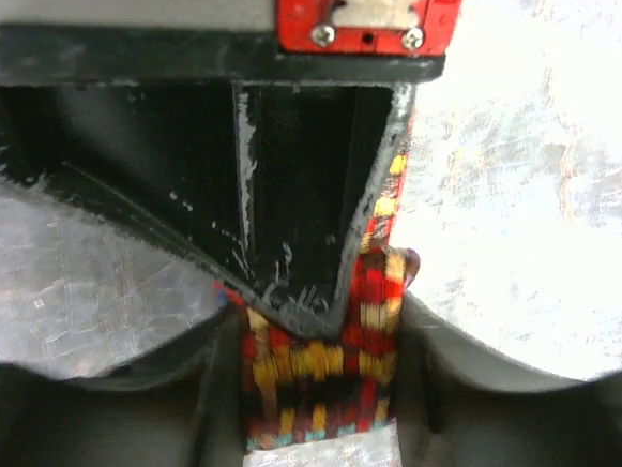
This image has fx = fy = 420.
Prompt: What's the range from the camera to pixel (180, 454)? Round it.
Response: roughly 7 centimetres

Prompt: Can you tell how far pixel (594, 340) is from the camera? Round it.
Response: roughly 18 centimetres

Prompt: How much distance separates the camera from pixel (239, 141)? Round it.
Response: roughly 7 centimetres

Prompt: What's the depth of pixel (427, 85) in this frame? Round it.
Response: roughly 14 centimetres

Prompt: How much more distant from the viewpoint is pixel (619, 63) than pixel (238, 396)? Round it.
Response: roughly 4 centimetres

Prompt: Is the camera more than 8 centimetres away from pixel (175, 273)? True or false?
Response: true

